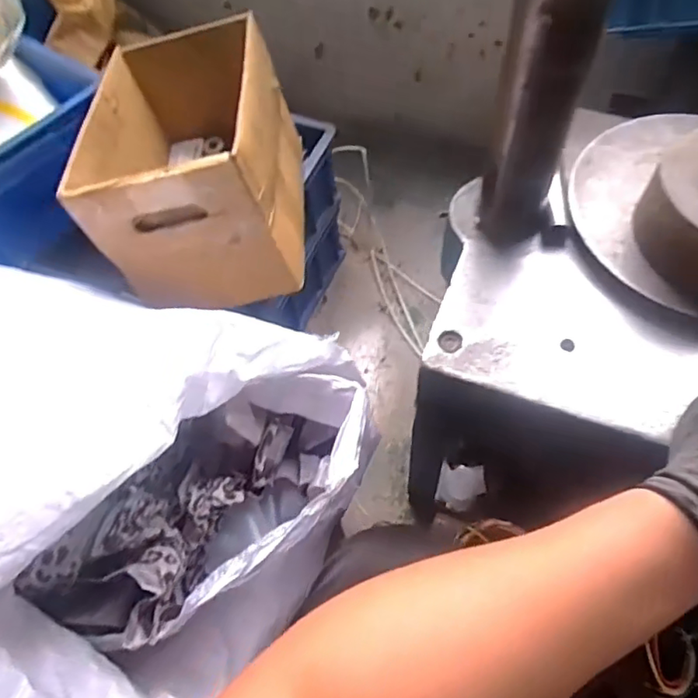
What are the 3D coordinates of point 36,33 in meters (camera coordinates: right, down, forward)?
(-0.496, -0.504, 0.921)

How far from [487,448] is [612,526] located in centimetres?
53.2

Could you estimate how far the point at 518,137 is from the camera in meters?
0.46

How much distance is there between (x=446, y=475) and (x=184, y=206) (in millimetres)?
457

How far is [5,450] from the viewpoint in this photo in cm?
41.9

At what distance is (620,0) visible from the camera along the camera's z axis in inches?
23.67

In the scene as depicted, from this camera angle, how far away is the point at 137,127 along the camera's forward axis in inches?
29.13

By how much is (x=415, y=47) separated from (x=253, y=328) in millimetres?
768

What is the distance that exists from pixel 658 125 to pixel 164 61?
60.0 cm

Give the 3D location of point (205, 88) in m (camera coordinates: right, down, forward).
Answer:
(-0.190, -0.349, 0.760)

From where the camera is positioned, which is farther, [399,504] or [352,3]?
[352,3]

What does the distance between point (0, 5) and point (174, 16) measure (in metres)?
0.63

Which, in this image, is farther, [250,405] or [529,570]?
[250,405]

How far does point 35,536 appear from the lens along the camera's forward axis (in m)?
0.40

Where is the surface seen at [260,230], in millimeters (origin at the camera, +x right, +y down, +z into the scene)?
(-92, -126, 605)

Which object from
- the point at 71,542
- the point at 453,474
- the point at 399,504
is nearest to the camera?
the point at 71,542

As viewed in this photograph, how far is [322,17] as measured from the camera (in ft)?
3.55

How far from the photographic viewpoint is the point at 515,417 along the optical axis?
0.83 meters

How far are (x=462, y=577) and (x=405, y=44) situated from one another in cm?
103.5

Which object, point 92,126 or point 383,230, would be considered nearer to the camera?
point 92,126

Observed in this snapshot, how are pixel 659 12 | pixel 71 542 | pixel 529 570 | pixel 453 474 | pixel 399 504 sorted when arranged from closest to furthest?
1. pixel 529 570
2. pixel 71 542
3. pixel 659 12
4. pixel 453 474
5. pixel 399 504

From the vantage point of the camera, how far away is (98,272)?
0.85m

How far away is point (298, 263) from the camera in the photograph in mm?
690
